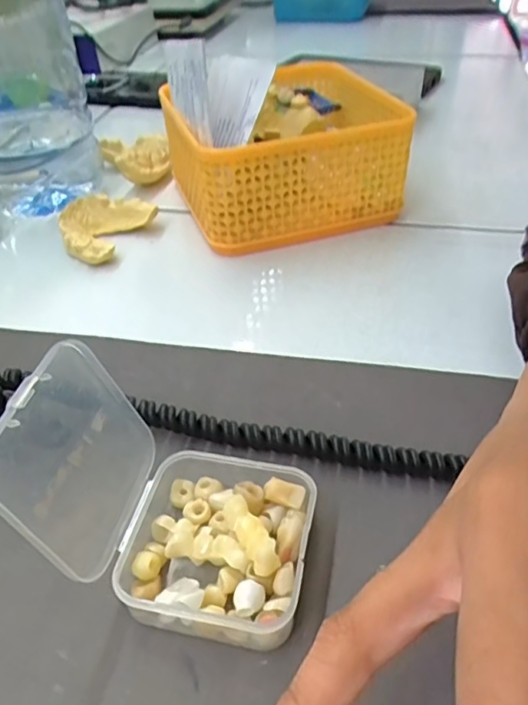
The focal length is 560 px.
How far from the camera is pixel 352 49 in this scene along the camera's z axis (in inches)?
30.43

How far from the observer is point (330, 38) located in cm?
77.6

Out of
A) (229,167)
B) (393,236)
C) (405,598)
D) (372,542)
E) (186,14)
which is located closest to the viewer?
(405,598)

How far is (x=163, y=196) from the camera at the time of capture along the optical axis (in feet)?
1.330

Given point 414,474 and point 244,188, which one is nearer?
point 414,474

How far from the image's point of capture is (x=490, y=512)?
0.116m

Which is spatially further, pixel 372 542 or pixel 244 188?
pixel 244 188

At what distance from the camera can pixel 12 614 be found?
0.176m

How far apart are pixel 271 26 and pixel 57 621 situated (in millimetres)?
872

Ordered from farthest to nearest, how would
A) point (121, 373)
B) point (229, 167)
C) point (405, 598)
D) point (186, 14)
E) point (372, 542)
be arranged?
1. point (186, 14)
2. point (229, 167)
3. point (121, 373)
4. point (372, 542)
5. point (405, 598)

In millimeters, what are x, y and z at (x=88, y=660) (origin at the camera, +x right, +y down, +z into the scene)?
(-51, 90, 165)

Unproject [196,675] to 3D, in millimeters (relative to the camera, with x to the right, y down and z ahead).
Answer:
(-19, 92, 161)

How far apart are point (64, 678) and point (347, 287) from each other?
0.718ft

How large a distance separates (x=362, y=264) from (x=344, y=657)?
23.6 cm

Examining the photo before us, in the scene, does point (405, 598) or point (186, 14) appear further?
point (186, 14)

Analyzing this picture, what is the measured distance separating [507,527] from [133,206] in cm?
30.2

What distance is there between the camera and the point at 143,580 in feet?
0.573

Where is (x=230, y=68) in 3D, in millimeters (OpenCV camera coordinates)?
(-20, -166, 330)

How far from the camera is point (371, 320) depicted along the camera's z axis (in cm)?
28.6

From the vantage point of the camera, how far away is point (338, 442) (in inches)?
8.30

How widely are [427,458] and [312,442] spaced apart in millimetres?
42

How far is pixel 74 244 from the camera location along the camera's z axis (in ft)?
1.077

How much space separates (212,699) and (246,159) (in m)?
0.244
